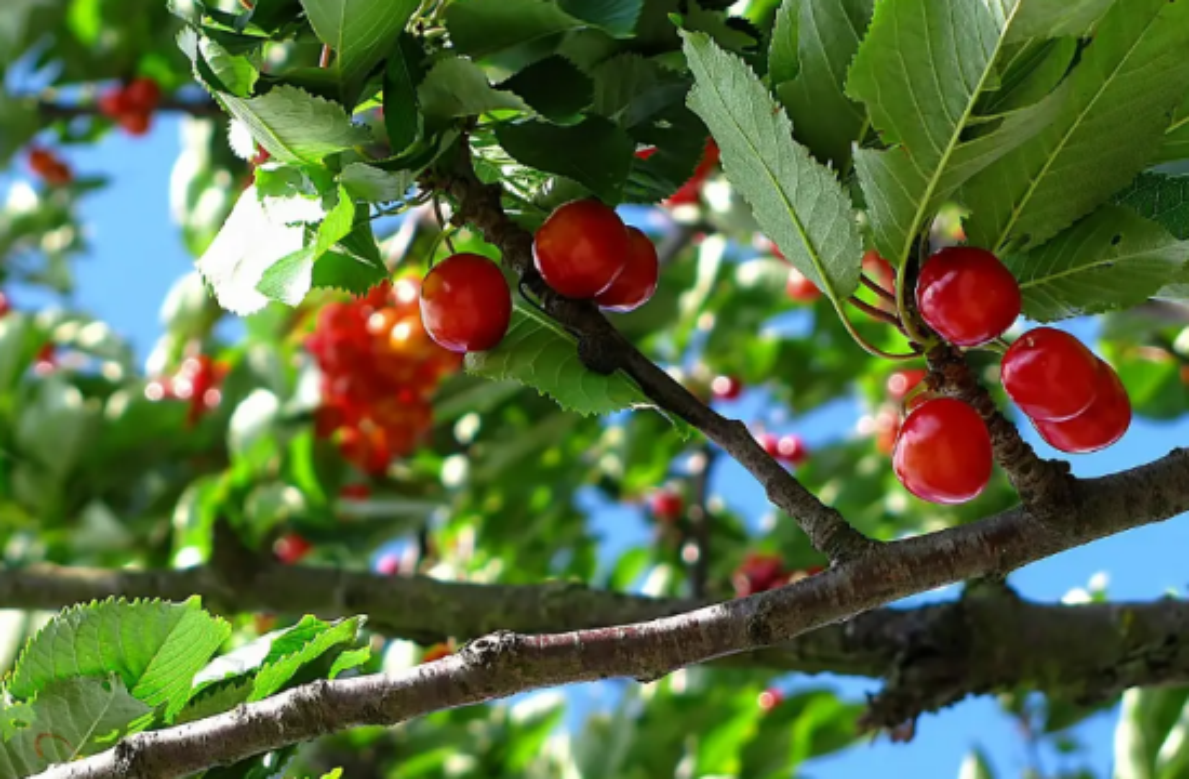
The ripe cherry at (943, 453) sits 16.3 inches from the camera.
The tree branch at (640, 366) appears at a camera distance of 18.1 inches.
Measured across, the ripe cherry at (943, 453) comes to 0.8 inches.
